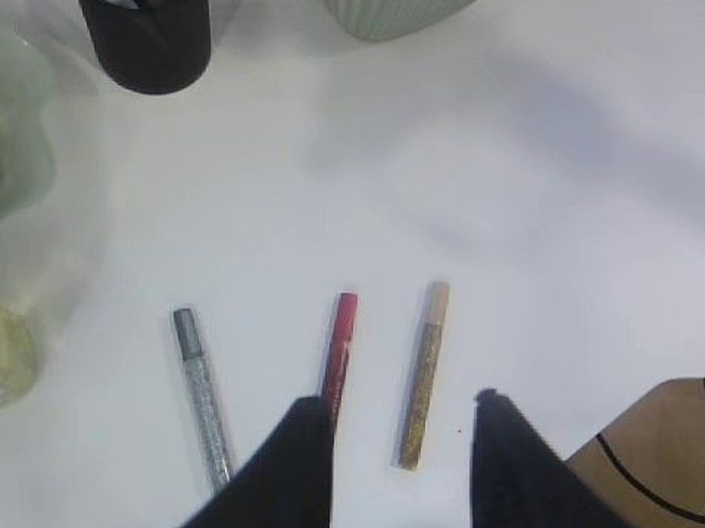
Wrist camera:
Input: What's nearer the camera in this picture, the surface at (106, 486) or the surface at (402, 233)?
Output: the surface at (106, 486)
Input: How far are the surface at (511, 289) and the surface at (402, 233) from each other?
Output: around 3.6 inches
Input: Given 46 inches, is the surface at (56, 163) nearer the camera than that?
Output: yes
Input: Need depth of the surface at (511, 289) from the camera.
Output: around 20.8 inches
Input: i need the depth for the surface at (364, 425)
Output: around 19.1 inches
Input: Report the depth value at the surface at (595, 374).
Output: around 20.5 inches
